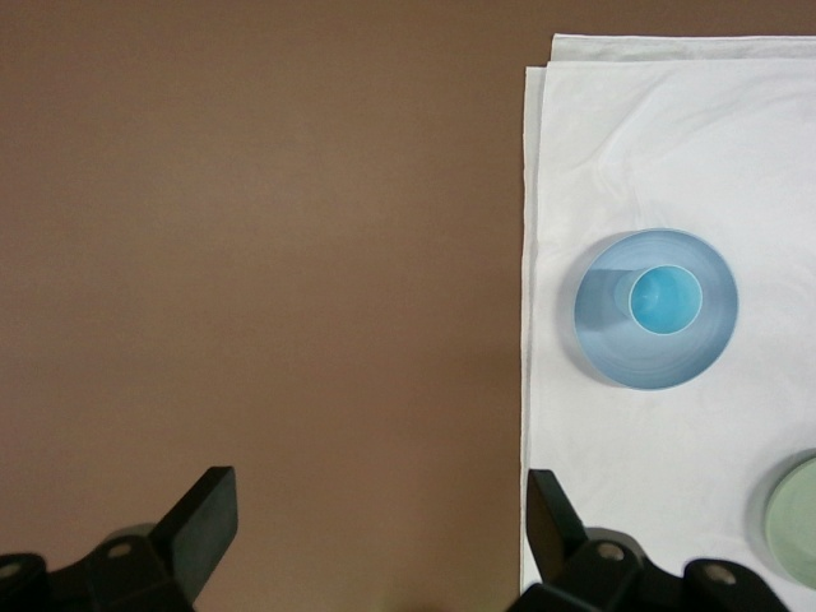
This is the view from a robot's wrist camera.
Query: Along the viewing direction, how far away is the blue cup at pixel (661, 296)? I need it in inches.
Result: 23.2 inches
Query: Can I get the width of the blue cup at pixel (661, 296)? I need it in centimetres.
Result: 9.8 centimetres
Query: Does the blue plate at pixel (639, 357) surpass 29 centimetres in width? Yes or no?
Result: no
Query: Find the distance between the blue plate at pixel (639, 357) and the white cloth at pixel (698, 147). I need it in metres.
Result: 0.262 metres
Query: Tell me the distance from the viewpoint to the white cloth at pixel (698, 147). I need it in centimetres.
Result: 58.4 centimetres
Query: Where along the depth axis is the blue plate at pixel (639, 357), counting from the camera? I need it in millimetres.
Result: 615 millimetres
